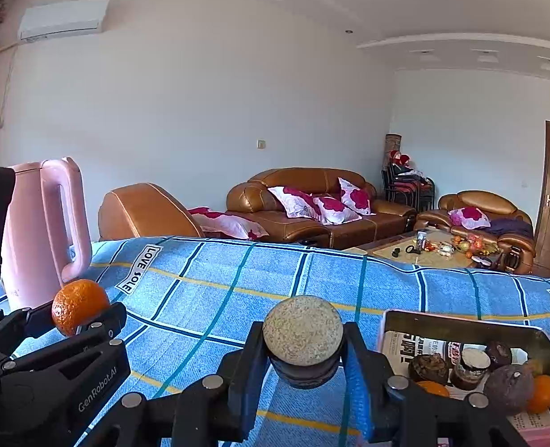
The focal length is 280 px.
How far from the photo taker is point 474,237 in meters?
1.706

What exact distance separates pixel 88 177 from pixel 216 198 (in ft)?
4.034

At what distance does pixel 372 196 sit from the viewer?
11.351 ft

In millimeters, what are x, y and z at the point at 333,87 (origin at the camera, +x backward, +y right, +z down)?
(-3264, 727, -1820)

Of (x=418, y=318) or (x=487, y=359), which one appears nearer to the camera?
(x=487, y=359)

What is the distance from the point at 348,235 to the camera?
7.586 feet

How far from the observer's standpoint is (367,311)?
291mm

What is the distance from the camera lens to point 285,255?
0.368 meters

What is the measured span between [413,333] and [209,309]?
236mm

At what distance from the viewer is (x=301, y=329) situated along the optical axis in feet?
0.327

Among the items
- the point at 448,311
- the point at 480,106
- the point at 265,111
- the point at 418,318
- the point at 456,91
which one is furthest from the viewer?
the point at 456,91

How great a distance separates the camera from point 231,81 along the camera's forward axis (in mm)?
2430

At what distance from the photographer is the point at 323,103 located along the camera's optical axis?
3.208 meters

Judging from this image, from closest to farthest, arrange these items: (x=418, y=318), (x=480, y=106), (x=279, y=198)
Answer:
(x=418, y=318), (x=279, y=198), (x=480, y=106)

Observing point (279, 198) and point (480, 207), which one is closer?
point (279, 198)

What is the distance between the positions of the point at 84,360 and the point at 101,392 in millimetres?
17

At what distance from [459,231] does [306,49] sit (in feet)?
9.109

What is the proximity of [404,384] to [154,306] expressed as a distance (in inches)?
12.81

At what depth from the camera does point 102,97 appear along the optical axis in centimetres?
172.9

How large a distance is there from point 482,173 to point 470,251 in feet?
8.269

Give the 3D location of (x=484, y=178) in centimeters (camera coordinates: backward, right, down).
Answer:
(-310.7, 299.1, -76.4)

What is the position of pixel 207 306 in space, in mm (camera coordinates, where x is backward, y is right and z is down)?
(-317, -84, 99)

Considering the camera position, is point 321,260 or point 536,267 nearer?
point 321,260
